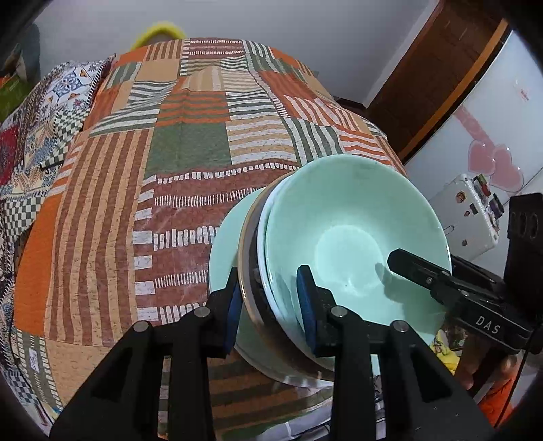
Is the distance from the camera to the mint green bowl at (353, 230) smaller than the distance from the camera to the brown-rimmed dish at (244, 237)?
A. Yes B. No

B

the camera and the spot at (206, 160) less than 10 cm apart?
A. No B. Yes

A

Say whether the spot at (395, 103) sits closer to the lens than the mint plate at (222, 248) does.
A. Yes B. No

B

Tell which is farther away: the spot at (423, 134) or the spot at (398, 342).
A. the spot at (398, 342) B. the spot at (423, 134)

B

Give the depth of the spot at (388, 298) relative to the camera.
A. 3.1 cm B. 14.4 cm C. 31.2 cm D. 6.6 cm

B

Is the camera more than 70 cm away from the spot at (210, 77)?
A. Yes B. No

B

